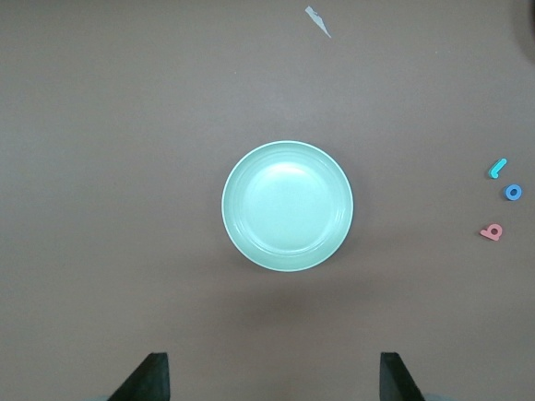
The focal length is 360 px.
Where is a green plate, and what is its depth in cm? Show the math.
Pixel: (288, 195)
Edges: (222, 206), (352, 206)
Size in pixels = 352 − 222 = 130 px
True size ≈ 19.6 cm
Distance from the camera = focal length × true size ÷ size in pixels = 360 × 19.6 ÷ 130 = 54.3 cm
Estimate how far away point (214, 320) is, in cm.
59.2
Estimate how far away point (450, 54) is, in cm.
53.1
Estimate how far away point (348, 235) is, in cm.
57.2
